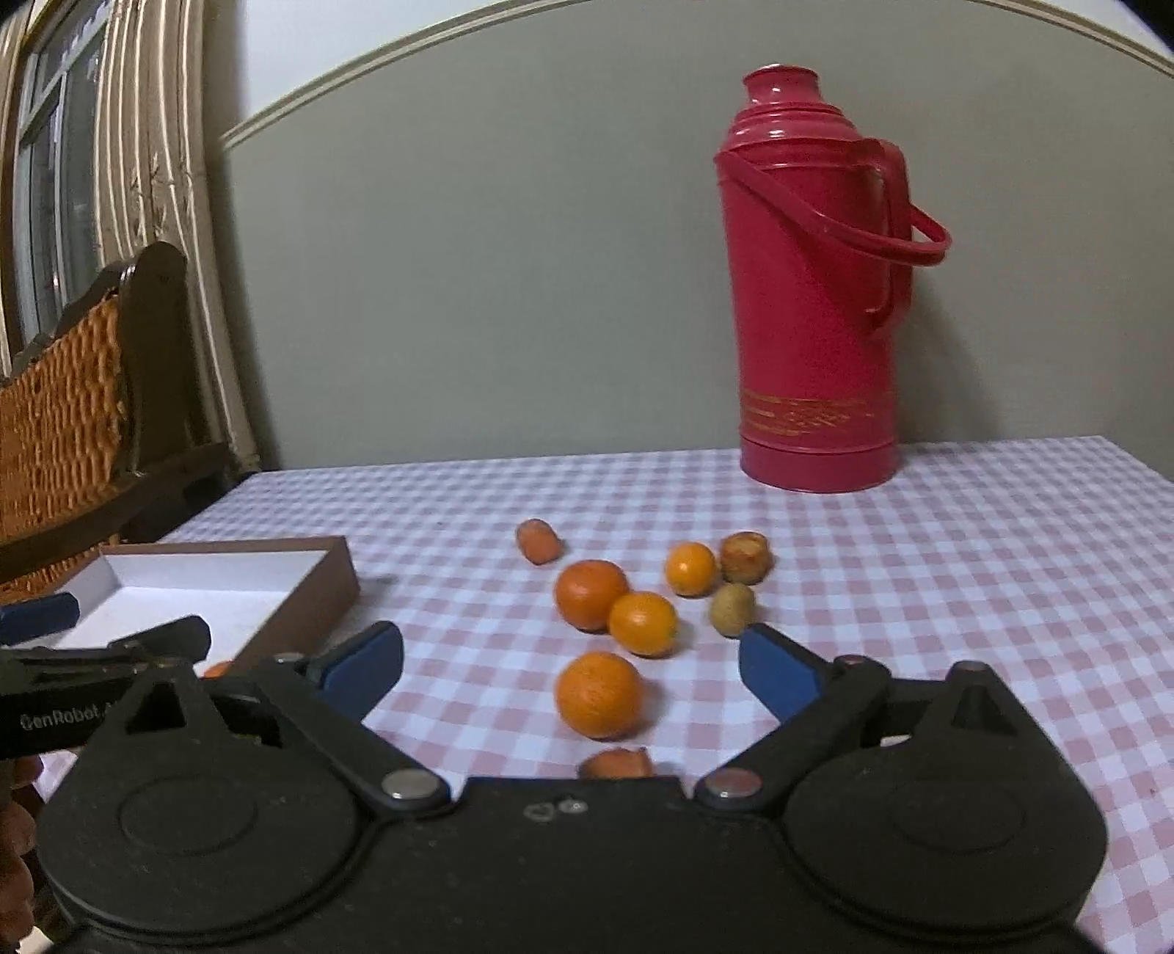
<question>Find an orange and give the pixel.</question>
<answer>(600, 694)</answer>
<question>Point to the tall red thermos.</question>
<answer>(811, 294)</answer>
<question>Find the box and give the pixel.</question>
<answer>(243, 588)</answer>
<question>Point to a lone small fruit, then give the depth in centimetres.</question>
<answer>(540, 540), 37.8 cm</answer>
